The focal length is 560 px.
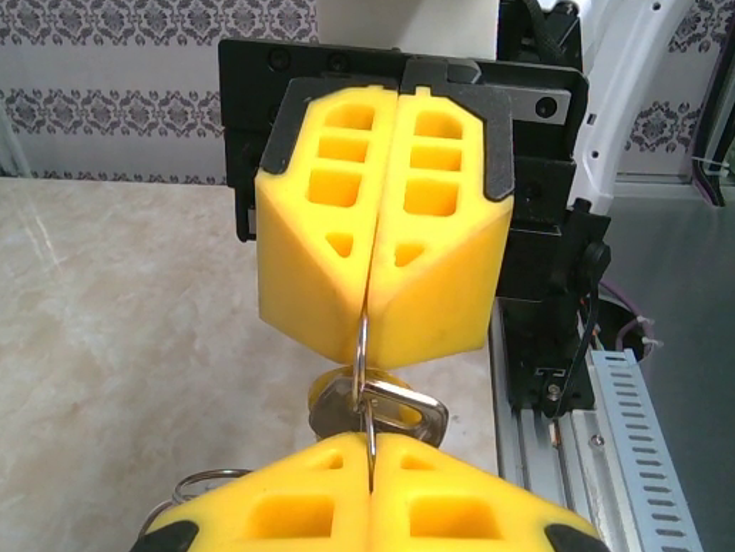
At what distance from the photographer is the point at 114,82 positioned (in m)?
0.778

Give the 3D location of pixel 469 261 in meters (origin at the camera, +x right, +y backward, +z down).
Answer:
(0.019, -0.103, -0.003)

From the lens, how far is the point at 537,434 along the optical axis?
454 mm

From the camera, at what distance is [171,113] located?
796 mm

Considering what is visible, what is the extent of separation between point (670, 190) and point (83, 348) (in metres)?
0.721

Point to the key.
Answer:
[343, 388]

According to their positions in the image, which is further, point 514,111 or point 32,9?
point 32,9

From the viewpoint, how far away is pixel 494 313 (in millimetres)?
555

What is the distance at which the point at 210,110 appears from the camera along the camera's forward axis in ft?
2.577

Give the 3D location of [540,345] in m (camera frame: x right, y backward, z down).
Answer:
(0.156, -0.507, 0.063)

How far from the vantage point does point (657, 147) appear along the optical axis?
2.403 feet

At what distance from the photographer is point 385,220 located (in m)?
0.102

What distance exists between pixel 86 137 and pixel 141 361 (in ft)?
1.567

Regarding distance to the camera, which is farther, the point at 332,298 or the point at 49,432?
the point at 49,432

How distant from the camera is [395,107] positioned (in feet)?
0.412

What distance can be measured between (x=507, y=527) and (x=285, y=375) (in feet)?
1.495

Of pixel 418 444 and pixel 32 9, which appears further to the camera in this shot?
pixel 32 9

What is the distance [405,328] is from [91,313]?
564mm
